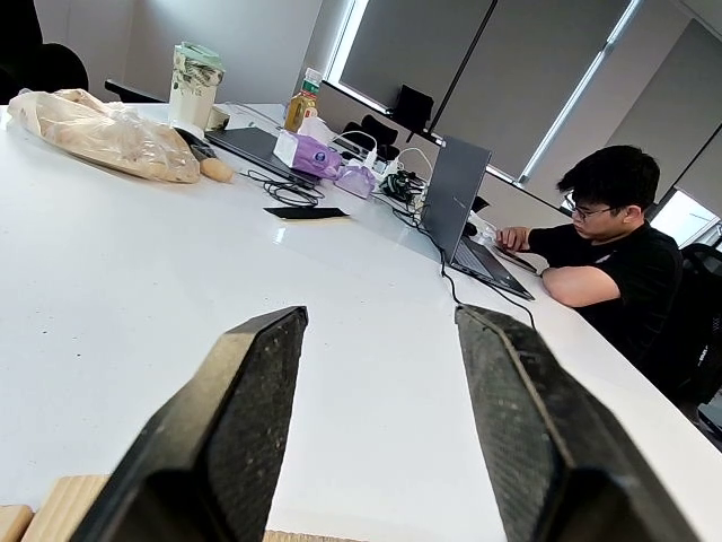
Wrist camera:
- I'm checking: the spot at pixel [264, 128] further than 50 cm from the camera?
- Yes.
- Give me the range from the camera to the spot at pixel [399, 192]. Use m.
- 1.092 m.
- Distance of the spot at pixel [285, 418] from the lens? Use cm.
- 8.4 cm.
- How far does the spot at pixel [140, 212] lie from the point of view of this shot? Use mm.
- 369 mm.
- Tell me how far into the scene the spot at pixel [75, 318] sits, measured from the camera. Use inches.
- 8.9 in.
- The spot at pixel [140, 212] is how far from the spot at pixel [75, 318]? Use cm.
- 18.4 cm.
